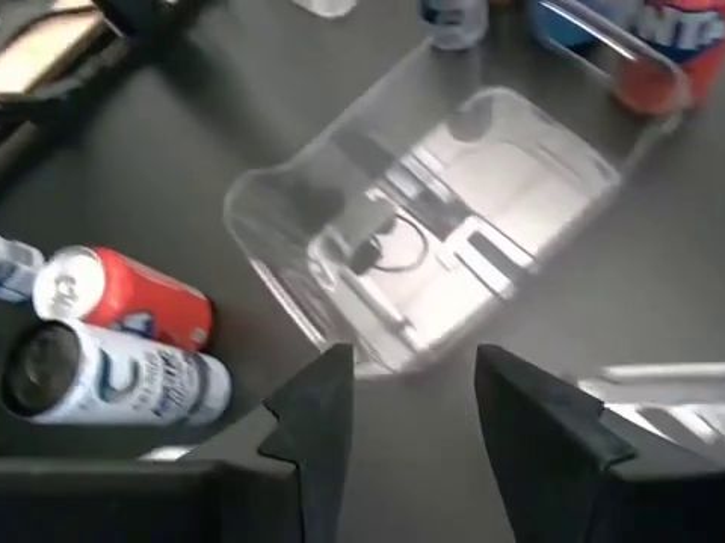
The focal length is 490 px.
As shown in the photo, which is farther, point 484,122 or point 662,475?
point 484,122

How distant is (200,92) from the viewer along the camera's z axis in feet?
1.691

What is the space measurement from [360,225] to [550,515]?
35.1 centimetres

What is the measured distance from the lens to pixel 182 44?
54.6 cm

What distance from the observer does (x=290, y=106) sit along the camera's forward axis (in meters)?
0.474

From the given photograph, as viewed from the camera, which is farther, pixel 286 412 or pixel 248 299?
pixel 248 299

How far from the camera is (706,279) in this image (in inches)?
12.79

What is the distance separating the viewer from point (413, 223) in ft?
1.312

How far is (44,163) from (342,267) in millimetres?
390

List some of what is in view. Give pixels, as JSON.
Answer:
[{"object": "clear bin", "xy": [444, 257]}]

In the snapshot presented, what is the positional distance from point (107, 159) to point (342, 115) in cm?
26.5

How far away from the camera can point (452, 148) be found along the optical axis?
16.14 inches

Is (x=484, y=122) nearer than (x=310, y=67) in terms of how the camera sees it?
Yes

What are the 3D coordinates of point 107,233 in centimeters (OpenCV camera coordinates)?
(-25.6, -3.9, 49.4)

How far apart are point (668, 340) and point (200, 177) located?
0.420 m

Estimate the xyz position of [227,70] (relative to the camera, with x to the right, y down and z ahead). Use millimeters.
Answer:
(-142, -211, 514)

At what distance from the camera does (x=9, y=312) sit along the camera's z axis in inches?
19.67

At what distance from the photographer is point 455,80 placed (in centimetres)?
42.9
